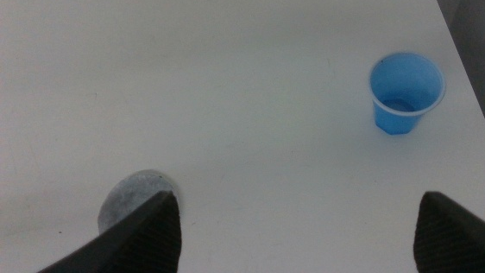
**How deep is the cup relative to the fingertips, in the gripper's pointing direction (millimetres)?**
312 mm

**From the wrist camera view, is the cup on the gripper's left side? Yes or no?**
no

